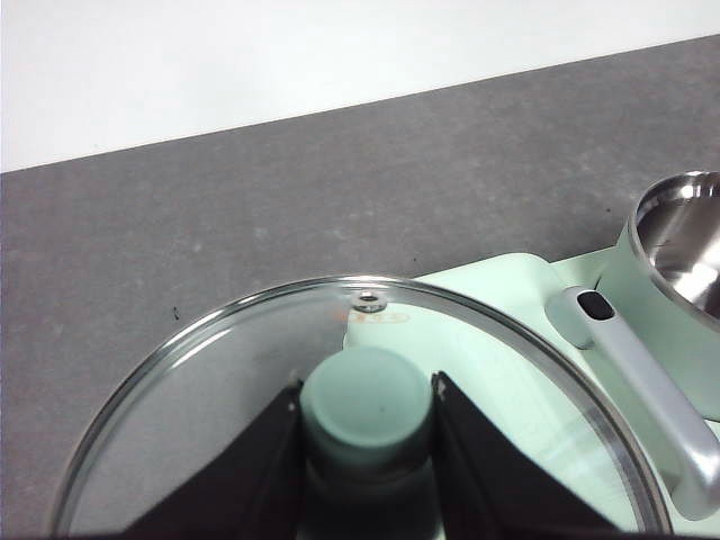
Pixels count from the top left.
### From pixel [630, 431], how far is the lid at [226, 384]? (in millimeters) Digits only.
124

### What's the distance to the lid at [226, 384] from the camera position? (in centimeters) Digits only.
16.4

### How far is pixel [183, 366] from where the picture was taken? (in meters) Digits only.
0.165

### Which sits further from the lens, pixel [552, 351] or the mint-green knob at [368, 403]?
pixel [552, 351]

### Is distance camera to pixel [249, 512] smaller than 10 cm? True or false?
True

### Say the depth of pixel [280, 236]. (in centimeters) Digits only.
53.7

